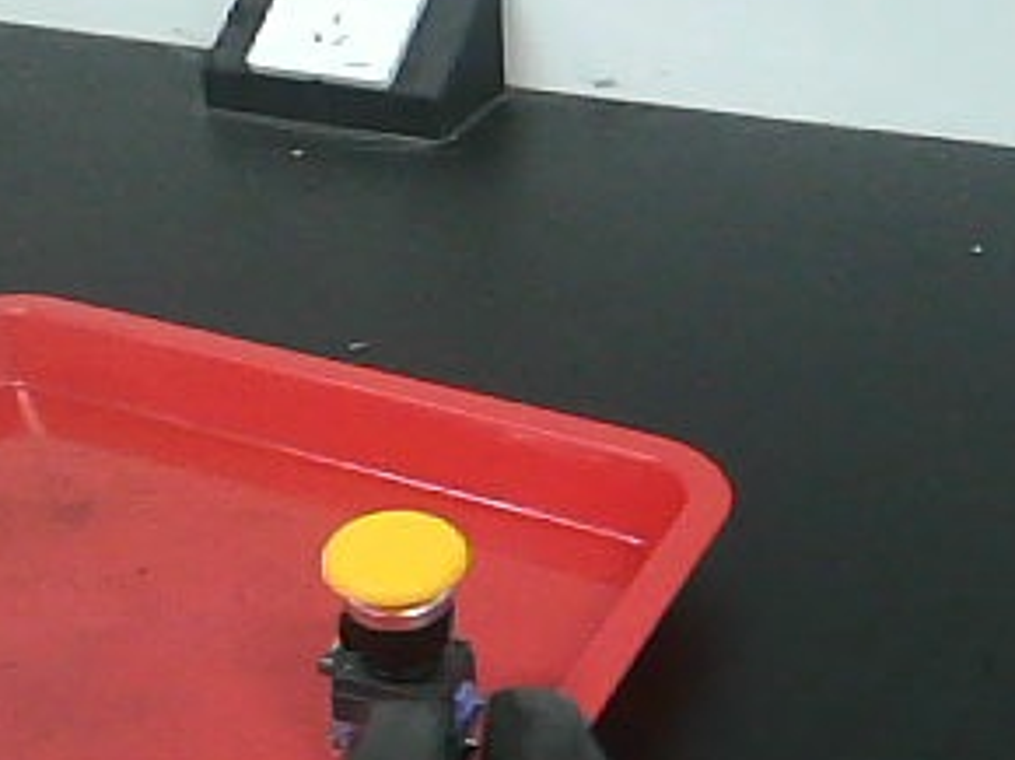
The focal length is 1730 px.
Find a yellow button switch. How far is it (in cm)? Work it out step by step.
Position in the image: (390, 562)
Endpoints: (323, 560), (470, 560)
Apparent span = 470 - 323 = 147 px
Actual span: about 3.9 cm
Distance from the camera = focal length * actual span / apparent span = 1730 * 3.9 / 147 = 45.9 cm
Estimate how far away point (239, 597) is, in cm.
56.6
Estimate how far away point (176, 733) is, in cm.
50.9
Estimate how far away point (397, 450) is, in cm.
62.3
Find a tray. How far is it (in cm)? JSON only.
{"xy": [57, 712], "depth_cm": 52.0}
